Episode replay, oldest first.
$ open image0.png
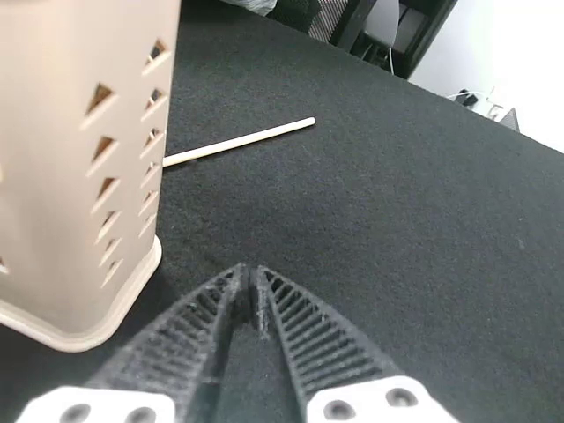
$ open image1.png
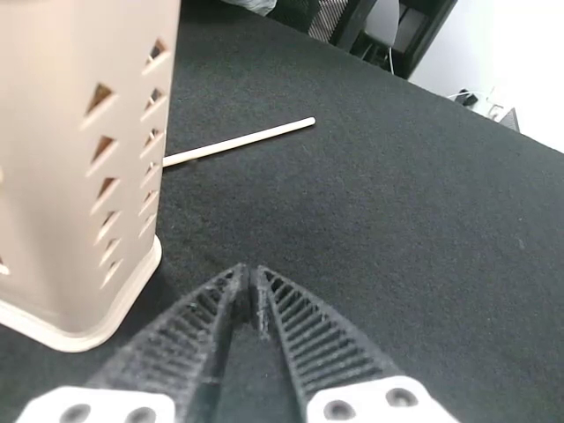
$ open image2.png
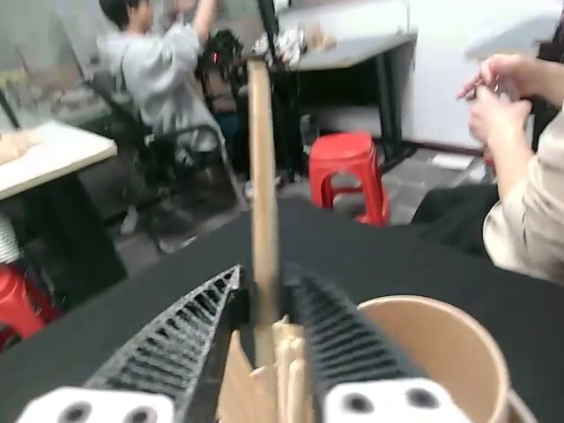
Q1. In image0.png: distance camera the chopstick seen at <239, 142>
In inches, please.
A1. Approx. 11.0 in

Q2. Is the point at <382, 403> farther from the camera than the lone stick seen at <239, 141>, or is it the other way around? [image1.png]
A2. The lone stick seen at <239, 141>

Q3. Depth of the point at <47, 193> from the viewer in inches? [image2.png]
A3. Approx. 53.8 in

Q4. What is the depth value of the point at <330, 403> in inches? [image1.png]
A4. Approx. 3.0 in

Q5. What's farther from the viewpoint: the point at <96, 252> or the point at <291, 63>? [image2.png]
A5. The point at <291, 63>

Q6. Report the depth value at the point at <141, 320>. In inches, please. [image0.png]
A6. Approx. 7.3 in

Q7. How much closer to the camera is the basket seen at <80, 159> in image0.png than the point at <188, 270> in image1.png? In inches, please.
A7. 4.5 in

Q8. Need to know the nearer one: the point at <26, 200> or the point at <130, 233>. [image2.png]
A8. The point at <26, 200>

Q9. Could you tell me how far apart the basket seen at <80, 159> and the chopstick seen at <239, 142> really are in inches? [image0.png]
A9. Approx. 7.4 in

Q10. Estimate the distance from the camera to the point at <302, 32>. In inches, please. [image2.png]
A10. Approx. 85.2 in

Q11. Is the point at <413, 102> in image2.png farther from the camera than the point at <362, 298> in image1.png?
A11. Yep

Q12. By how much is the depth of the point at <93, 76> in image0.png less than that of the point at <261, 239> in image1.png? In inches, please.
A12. 5.8 in

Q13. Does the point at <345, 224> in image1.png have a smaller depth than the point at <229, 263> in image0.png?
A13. Nope

